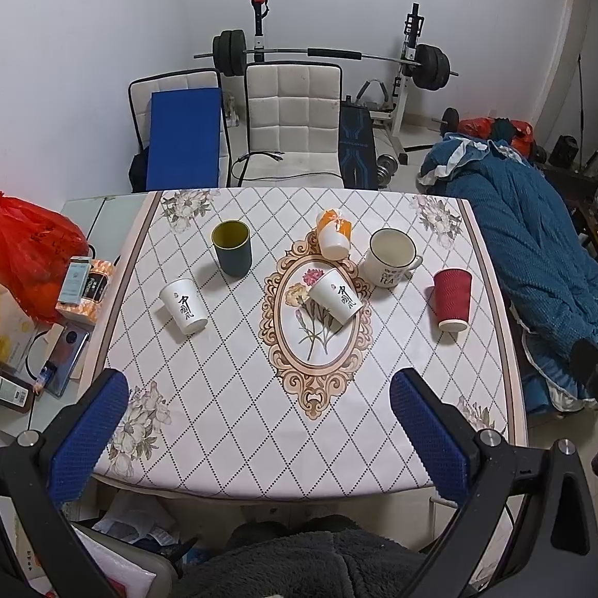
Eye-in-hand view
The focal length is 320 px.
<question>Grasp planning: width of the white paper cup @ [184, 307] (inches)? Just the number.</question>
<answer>2.5</answer>
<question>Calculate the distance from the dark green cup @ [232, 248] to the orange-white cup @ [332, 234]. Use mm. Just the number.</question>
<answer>200</answer>
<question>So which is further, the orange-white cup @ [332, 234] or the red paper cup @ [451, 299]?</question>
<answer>orange-white cup</answer>
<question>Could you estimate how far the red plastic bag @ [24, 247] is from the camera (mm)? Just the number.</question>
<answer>531</answer>
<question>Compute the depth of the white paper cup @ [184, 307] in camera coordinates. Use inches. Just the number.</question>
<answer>21.6</answer>
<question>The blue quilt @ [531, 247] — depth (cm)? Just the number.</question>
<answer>101.5</answer>
